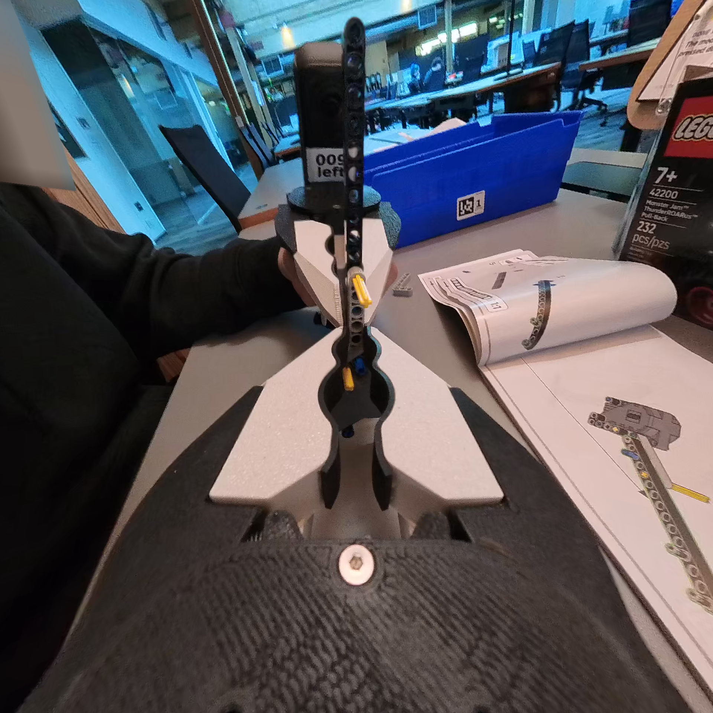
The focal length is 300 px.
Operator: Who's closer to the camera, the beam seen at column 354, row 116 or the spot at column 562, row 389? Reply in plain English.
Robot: In the depth comparison of the beam seen at column 354, row 116 and the spot at column 562, row 389, the closer one is the beam seen at column 354, row 116.
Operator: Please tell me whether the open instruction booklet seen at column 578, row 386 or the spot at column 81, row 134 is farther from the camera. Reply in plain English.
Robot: Measured from the camera, the farther of the open instruction booklet seen at column 578, row 386 and the spot at column 81, row 134 is the spot at column 81, row 134.
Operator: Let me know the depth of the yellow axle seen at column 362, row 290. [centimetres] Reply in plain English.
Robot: The yellow axle seen at column 362, row 290 lies at roughly 12.7 cm from the camera.
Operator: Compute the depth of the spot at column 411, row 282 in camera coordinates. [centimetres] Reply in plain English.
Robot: Looking through the camera, the spot at column 411, row 282 is about 36.3 cm away.
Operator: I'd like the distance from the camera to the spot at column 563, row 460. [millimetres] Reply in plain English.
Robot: The spot at column 563, row 460 sits 166 mm from the camera.
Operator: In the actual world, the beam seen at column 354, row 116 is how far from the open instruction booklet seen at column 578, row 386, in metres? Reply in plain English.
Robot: The beam seen at column 354, row 116 and the open instruction booklet seen at column 578, row 386 sit about 0.203 m from each other.
